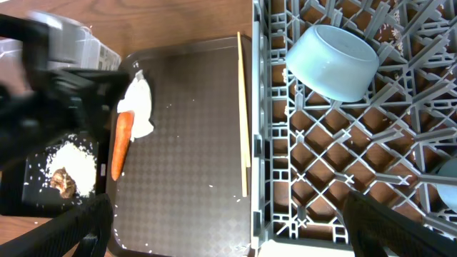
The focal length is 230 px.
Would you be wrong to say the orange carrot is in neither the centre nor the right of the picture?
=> no
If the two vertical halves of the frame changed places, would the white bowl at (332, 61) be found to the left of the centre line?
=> yes
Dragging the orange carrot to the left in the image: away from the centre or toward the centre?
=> away from the centre
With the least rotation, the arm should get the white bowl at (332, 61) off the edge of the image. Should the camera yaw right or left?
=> left
